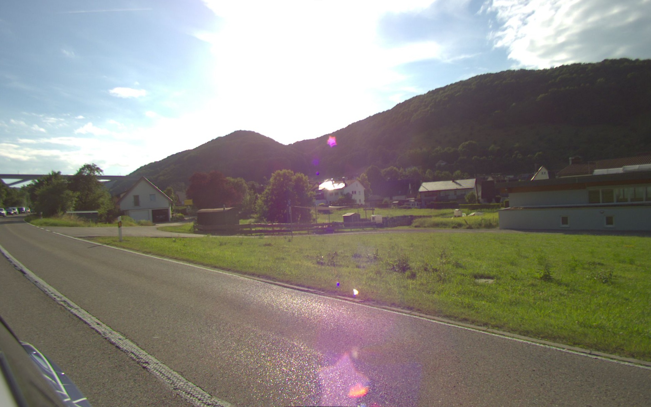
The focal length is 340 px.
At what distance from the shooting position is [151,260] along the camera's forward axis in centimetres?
957

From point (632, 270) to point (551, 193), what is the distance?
87.7 ft

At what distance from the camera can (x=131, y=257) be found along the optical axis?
10120mm

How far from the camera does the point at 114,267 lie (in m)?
8.45

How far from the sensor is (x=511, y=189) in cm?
3626

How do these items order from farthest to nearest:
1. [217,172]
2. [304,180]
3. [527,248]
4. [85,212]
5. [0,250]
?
[217,172]
[304,180]
[85,212]
[527,248]
[0,250]

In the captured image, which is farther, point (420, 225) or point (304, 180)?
point (304, 180)

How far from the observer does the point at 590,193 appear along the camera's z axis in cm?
3140

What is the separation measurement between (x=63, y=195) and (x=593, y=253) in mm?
52609

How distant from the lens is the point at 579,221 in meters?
30.1

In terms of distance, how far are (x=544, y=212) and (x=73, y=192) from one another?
56.4 metres

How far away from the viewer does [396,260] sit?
1084 cm

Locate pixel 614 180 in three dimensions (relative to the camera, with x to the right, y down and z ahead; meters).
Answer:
(26.03, -1.87, 29.92)

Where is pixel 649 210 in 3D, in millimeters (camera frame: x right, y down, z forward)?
(26177, 635, 26941)

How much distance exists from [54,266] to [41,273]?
1.05 meters

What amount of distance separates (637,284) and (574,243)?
13.1 meters

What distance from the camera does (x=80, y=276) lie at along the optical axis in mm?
7418

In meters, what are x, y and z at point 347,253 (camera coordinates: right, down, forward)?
(1.05, 1.96, 13.29)

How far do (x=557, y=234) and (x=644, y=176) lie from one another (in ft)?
32.9

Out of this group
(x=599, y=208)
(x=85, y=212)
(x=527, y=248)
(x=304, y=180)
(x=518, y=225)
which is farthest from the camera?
(x=304, y=180)

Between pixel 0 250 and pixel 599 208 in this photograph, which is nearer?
pixel 0 250

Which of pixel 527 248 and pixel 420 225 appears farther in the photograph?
pixel 420 225

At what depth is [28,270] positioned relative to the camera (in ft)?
27.6
